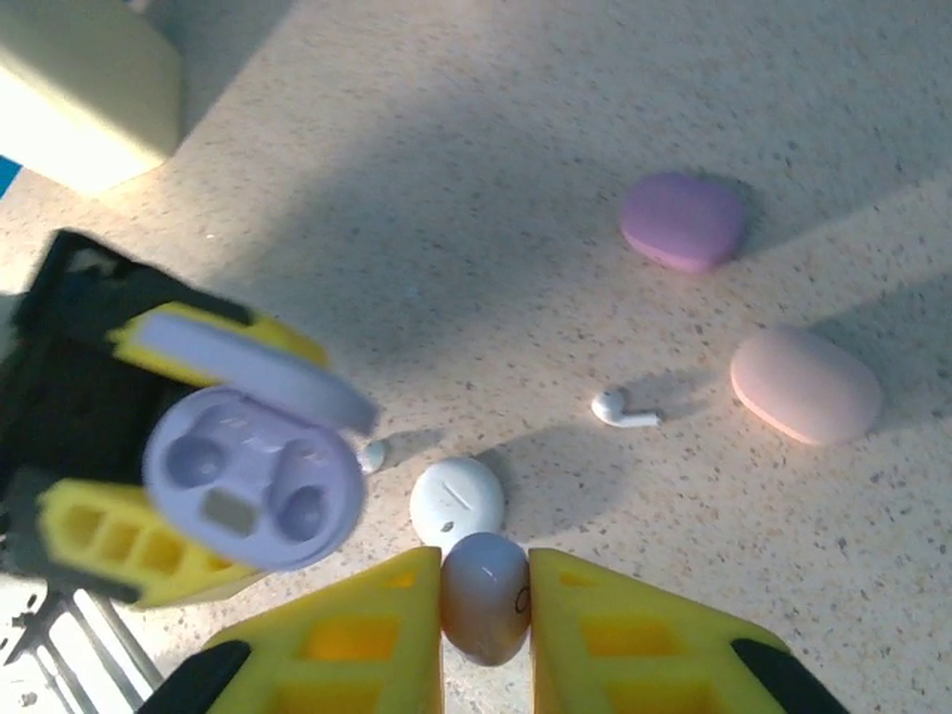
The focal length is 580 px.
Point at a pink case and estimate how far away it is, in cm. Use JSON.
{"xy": [806, 387], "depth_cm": 24.0}
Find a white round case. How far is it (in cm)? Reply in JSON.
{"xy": [457, 505], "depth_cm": 28.9}
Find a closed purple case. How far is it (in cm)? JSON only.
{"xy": [684, 222], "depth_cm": 27.6}
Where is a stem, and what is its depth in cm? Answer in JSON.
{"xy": [638, 420], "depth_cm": 28.1}
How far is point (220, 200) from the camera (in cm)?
43.8
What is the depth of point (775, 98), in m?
0.300
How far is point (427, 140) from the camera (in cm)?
37.8
